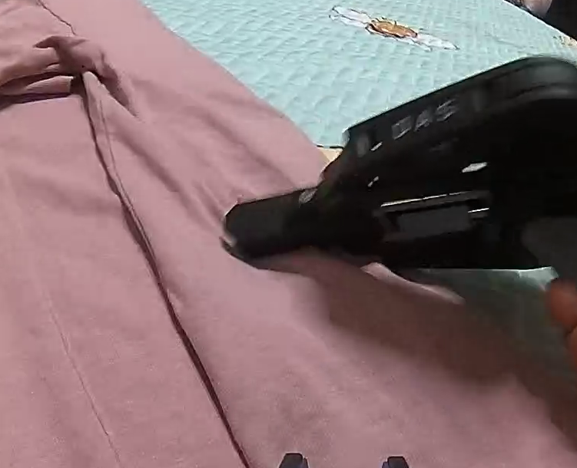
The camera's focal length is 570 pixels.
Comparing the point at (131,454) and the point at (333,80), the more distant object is the point at (333,80).
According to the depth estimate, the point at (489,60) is sixty-four centimetres from the camera.
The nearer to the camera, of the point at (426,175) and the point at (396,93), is the point at (426,175).
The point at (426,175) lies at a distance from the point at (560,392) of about ten centimetres.
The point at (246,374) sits seventeen centimetres from the camera.
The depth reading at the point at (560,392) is nineteen centimetres.
